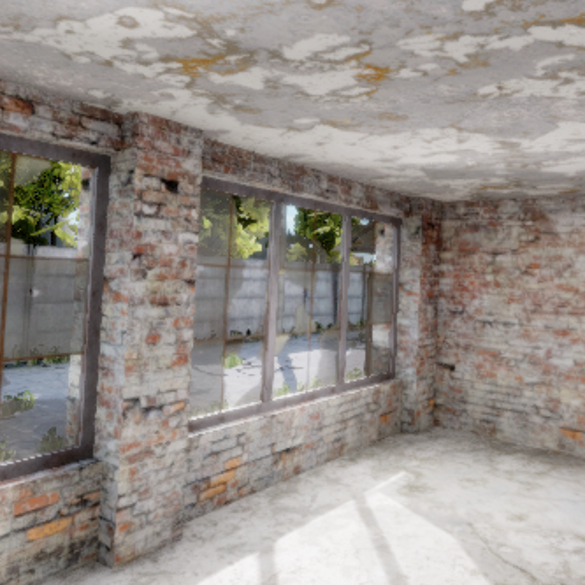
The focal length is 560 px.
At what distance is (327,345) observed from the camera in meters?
25.5

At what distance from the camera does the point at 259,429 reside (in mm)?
5489

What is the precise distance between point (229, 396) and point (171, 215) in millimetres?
11102

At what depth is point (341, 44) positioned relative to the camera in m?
2.58

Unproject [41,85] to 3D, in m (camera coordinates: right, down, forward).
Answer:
(-1.55, -1.30, 3.52)

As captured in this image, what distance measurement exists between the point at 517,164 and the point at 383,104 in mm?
2188

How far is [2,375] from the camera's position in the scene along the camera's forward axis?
16.6 metres

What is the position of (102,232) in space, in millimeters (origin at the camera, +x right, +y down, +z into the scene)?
(-1373, -456, 4191)

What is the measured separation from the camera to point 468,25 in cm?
228

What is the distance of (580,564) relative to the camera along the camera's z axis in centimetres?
428

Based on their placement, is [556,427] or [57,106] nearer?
[57,106]

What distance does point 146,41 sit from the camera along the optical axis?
2696 mm

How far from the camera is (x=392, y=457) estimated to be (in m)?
6.63

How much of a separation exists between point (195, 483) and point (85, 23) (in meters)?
3.69

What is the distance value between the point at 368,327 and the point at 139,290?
6.11 m

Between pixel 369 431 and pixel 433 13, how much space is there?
18.6 feet

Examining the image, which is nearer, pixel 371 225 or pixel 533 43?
pixel 533 43

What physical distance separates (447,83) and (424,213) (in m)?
4.59

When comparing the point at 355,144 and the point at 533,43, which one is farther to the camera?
the point at 355,144

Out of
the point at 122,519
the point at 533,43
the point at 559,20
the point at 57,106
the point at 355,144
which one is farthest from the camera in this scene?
the point at 355,144

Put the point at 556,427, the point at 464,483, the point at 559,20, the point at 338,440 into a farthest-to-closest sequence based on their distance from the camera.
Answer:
the point at 556,427 > the point at 338,440 > the point at 464,483 > the point at 559,20

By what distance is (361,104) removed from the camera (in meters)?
3.50

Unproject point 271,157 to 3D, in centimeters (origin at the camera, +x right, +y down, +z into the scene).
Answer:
(-19, -132, 536)
